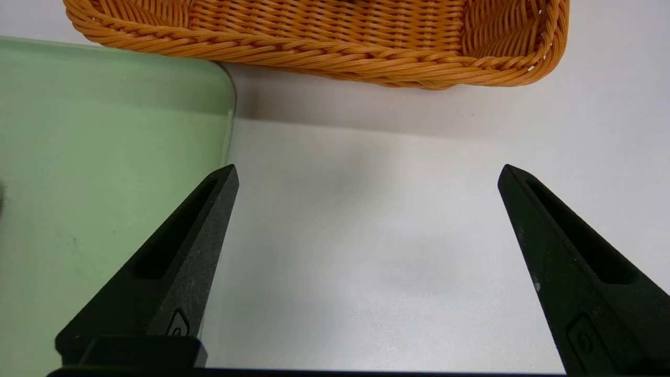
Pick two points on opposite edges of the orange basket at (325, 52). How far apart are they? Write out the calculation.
Actual size ≈ 27.0 cm
Edge pixels: (102, 45), (566, 45)
Apparent size = 566 - 102 = 464 px
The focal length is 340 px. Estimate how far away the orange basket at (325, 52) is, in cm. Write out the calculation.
Distance = focal length × actual size / apparent size = 340 × 27.0 / 464 = 19.8 cm
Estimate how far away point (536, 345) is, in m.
0.256
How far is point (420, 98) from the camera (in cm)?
28.6
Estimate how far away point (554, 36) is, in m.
0.194
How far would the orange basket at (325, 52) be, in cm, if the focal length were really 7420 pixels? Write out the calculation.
Distance = focal length × actual size / apparent size = 7420 × 27.0 / 464 = 431.8 cm
